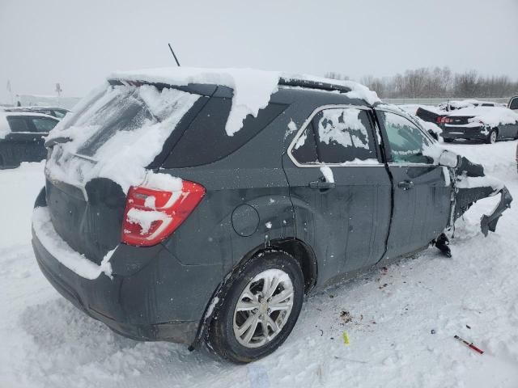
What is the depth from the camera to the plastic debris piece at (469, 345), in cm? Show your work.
Edges: (455, 335), (483, 353)
Actual size across the view ~ 23.6 cm
Size in the image = sqrt((483 - 455)**2 + (353 - 335)**2) = 33 px
Focal length ~ 370 px
Distance = focal length * actual size / size in the image = 370 * 23.6 / 33 = 264.6 cm
